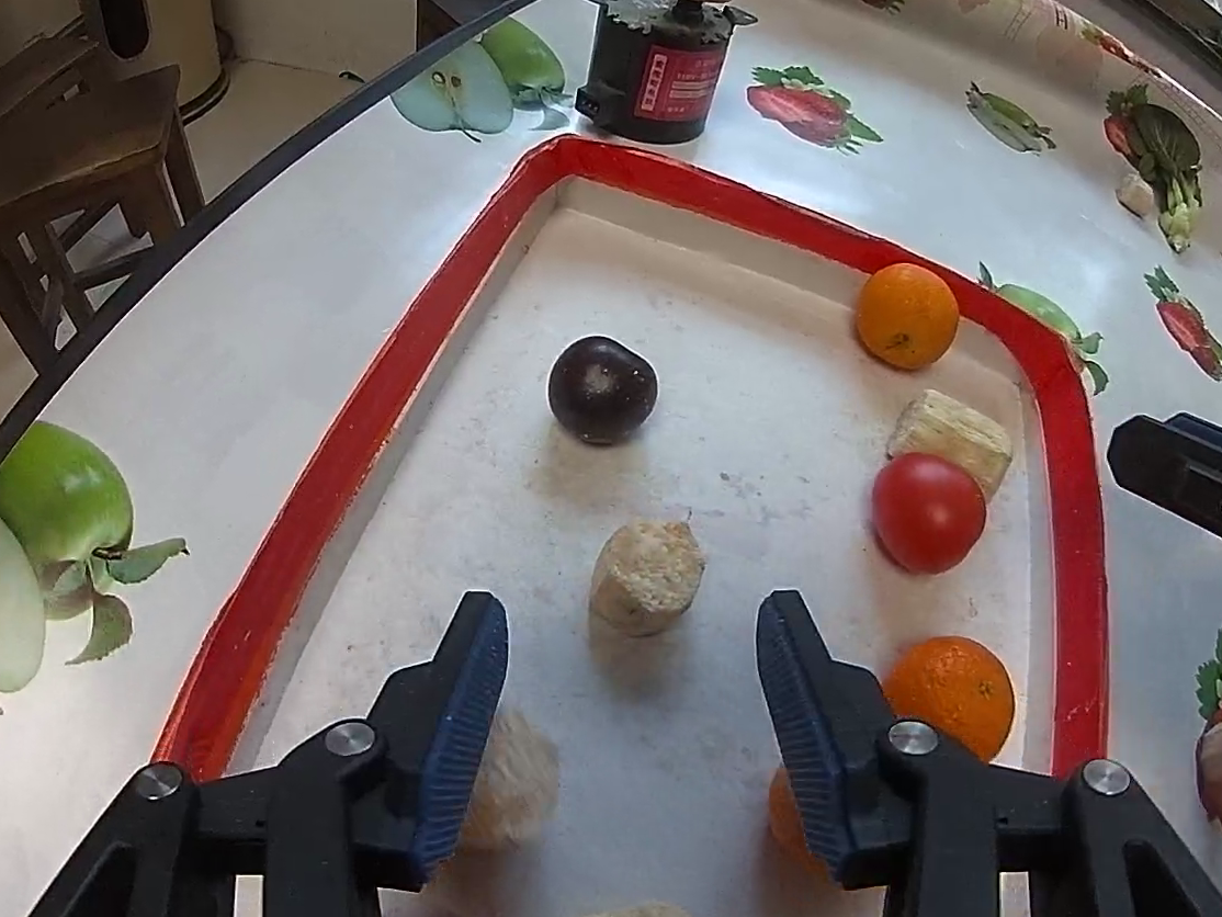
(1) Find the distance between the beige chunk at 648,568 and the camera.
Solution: 14.8 cm
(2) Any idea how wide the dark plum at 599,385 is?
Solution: 2.7 cm
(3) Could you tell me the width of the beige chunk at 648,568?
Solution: 2.4 cm
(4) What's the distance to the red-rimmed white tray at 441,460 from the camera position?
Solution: 17.4 cm
